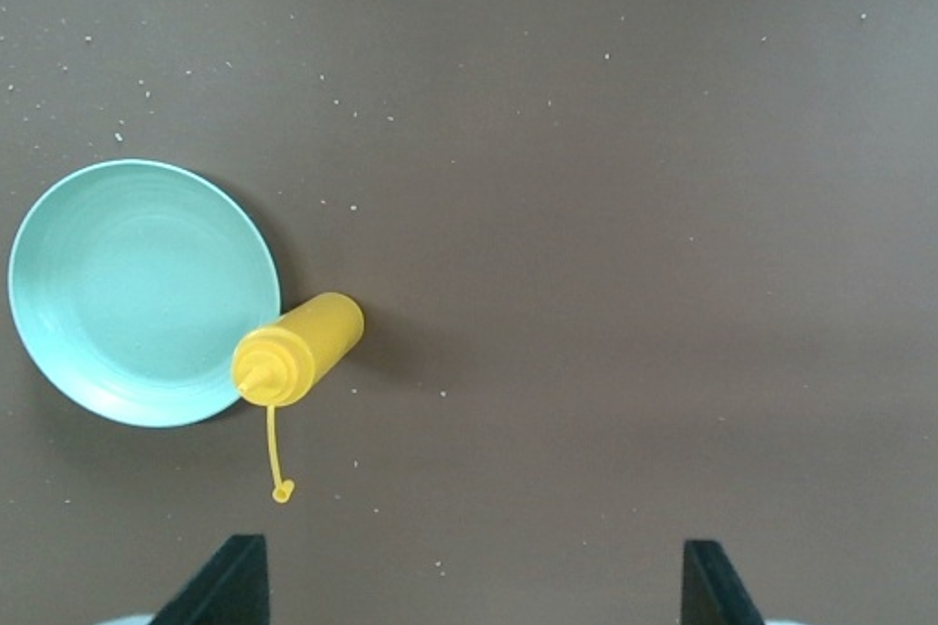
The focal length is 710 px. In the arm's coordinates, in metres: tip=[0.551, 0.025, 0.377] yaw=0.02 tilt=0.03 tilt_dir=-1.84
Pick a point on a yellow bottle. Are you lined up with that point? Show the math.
Yellow bottle: pixel (298, 349)
Going straight down, the gripper lands at: (514, 303)
Gap right in the picture ≈ -0.120 m
Gap up in the picture ≈ -0.004 m
Picture right, in the arm's axes = (cos(yaw), sin(yaw)) = (cos(0.02), sin(0.02)) = (1.000, 0.020)
Picture up, in the arm's axes = (-sin(yaw), cos(yaw)) = (-0.020, 1.000)
Move = gap right * picture right + gap up * picture up = -0.120 * (1.000, 0.020) + (-0.004) * (-0.020, 1.000) = (-0.120, -0.006) m
Target = tip + move = (0.551, 0.025) + (-0.120, -0.006) = (0.431, 0.019) m
Distance to move = sqrt((-0.120)^2 + (-0.006)^2) = 0.120 m
Lined up (within 0.02 m)? 0.120 >= 0.02, so no
